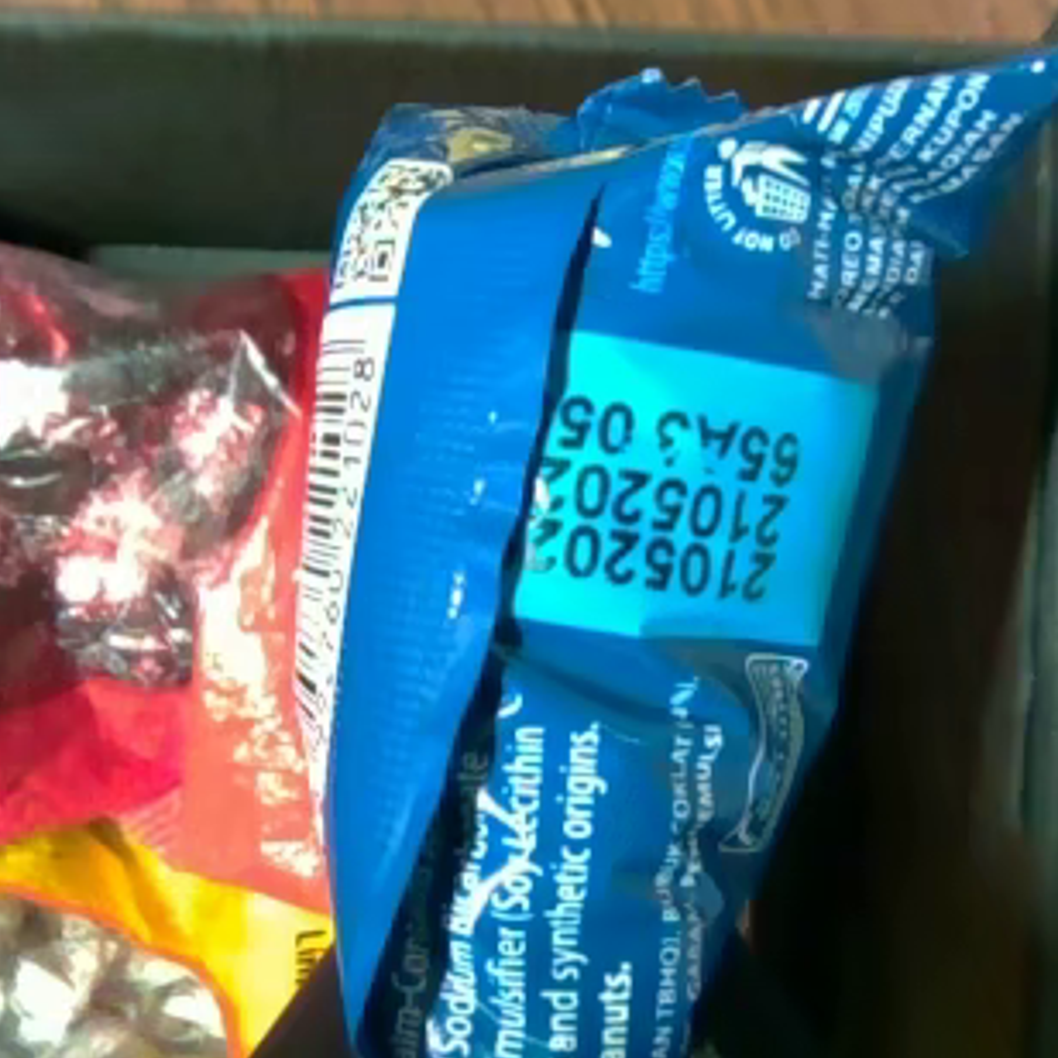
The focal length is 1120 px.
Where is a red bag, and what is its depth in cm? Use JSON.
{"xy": [15, 547], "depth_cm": 15.4}
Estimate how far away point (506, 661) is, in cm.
6.2
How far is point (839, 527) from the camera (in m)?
0.066
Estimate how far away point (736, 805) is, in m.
0.066
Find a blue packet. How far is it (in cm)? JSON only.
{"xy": [633, 321], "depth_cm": 5.9}
